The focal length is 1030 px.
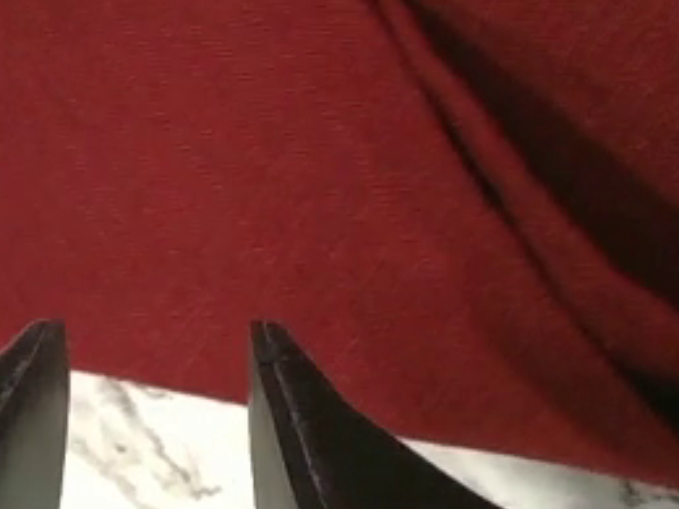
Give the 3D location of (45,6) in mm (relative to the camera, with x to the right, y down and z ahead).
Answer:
(-74, -63, 250)

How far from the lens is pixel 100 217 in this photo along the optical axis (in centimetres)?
25.8

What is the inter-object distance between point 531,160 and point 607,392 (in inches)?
1.51

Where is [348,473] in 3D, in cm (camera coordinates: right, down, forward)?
(0.1, 1.9, 9.1)

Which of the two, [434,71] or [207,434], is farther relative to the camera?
[207,434]

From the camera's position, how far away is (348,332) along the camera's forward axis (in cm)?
21.1

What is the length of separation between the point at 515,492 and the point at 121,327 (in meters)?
0.115

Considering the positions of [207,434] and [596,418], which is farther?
[207,434]

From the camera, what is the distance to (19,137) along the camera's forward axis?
270 millimetres

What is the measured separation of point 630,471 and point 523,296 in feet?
0.104

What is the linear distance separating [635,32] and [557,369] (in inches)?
2.19

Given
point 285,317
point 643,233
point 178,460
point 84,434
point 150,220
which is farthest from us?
point 84,434

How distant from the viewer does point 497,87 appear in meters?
0.172

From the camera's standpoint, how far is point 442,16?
176 mm

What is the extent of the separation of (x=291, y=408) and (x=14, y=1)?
0.188m

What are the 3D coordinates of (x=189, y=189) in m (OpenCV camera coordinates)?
(-0.035, -0.015, 0.233)

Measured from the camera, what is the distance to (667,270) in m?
0.162

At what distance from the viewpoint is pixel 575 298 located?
0.167 meters

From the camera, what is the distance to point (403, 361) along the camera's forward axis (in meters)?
0.203

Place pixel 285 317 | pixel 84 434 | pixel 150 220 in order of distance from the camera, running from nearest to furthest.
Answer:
pixel 285 317
pixel 150 220
pixel 84 434

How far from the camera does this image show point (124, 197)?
9.88 inches

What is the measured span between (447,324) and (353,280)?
0.023m

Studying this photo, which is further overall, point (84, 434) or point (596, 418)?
point (84, 434)
